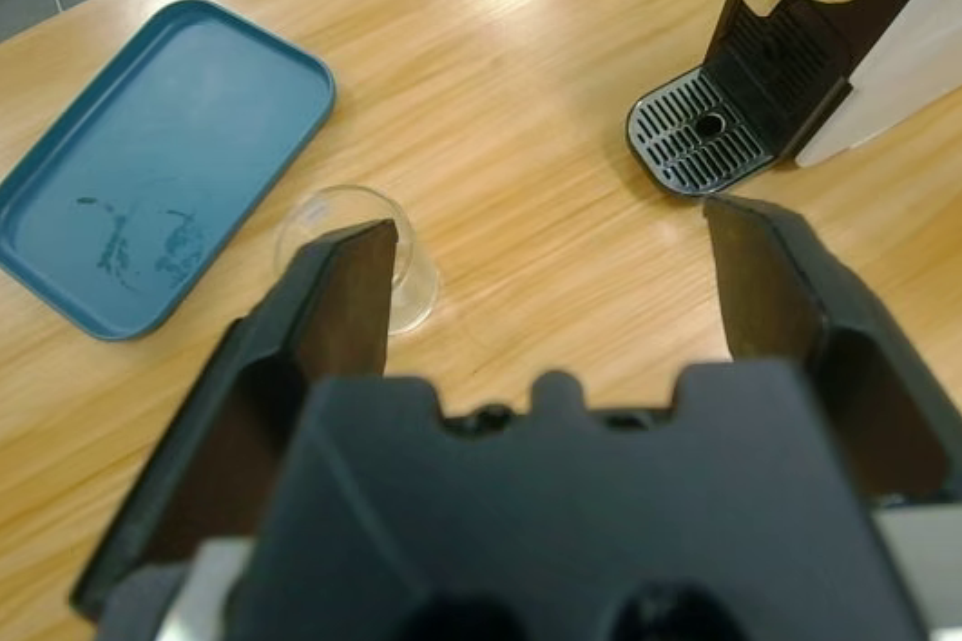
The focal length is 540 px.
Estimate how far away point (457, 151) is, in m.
0.38
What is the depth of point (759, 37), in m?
0.30
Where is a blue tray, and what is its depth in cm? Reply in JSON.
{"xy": [144, 178], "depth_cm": 38.3}
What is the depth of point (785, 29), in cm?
28.2
